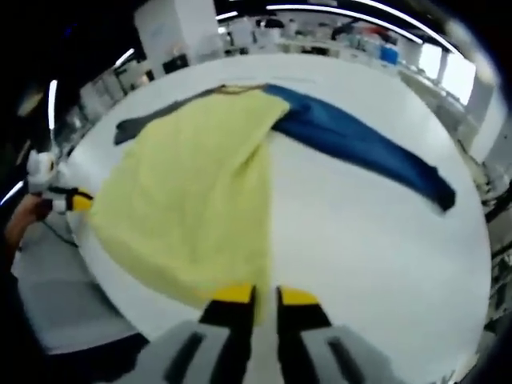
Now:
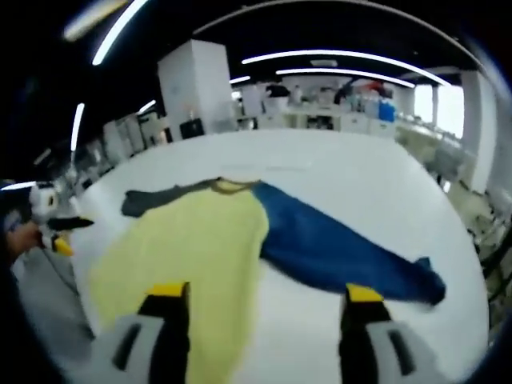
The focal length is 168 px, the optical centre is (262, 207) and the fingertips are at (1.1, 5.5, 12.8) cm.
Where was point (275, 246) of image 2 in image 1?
[292, 122]
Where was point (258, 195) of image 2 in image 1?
[267, 92]
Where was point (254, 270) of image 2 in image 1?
[270, 141]
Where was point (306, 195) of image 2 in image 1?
[317, 94]
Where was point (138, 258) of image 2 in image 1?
[142, 168]
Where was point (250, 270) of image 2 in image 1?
[266, 142]
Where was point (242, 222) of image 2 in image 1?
[254, 109]
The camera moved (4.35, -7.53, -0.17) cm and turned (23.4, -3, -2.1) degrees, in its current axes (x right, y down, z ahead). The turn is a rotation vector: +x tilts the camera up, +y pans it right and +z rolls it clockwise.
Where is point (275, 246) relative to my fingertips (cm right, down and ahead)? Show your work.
Match in image 1: (292, 122)
Lens distortion: too large to triangulate
Depth by eye ≈ 23.4 cm
Right of the camera ≈ 1.8 cm
Down from the camera ≈ 5.6 cm
From the fingertips = (right, down, depth) - fingertips = (1.8, 5.6, 23.4) - (1.1, 5.5, 12.8) = (0.7, 0.1, 10.6) cm
Would the fingertips close on that exact spot? no
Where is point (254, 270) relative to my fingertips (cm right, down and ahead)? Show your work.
Match in image 1: (270, 141)
Lens distortion: too large to triangulate
Depth by eye ≈ 21.0 cm
Right of the camera ≈ -1.0 cm
Down from the camera ≈ 8.4 cm
From the fingertips = (right, down, depth) - fingertips = (-1.0, 8.4, 21.0) - (1.1, 5.5, 12.8) = (-2.1, 2.9, 8.2) cm
Would the fingertips close on that exact spot? no
